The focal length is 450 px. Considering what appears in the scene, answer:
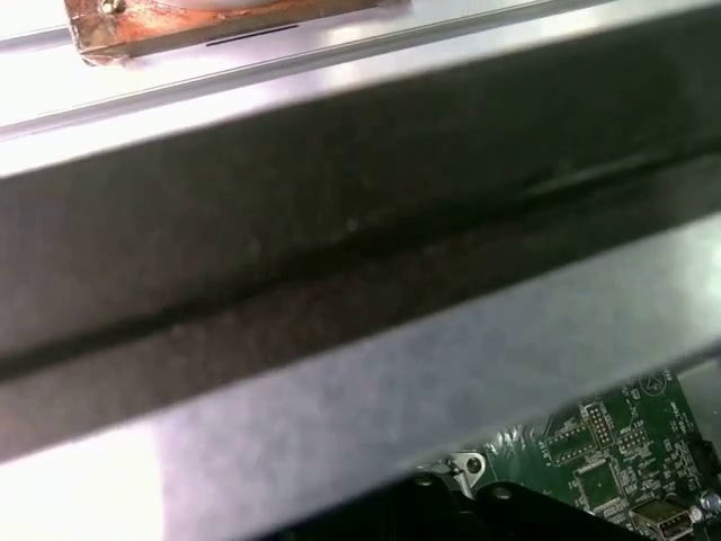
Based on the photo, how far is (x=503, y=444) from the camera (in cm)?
17.0

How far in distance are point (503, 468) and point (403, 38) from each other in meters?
0.197

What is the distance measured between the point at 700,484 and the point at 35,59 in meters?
0.329

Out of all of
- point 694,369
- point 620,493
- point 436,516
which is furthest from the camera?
point 694,369

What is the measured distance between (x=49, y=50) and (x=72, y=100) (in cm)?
2.6

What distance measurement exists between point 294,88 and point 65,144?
0.332ft

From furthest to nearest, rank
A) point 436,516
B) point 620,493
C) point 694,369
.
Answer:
point 694,369 → point 620,493 → point 436,516

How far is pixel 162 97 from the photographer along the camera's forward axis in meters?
0.197

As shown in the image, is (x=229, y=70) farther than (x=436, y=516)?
Yes

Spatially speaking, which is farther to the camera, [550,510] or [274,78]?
[274,78]

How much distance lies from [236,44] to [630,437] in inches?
9.46

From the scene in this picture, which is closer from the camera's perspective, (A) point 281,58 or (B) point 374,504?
(B) point 374,504

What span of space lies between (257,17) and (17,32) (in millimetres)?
103

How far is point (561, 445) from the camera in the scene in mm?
173

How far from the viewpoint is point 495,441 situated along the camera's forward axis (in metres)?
0.169

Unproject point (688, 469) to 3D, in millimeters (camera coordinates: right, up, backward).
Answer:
(134, -79, -179)

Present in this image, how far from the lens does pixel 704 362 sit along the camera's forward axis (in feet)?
0.668

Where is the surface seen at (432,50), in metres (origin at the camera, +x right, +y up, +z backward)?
(0.036, 0.110, -0.217)

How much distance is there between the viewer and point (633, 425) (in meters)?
0.179

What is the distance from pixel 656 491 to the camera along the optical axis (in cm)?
17.5

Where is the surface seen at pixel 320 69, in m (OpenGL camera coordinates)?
(-0.018, 0.096, -0.207)

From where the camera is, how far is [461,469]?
165mm

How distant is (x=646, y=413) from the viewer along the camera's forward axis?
0.591ft
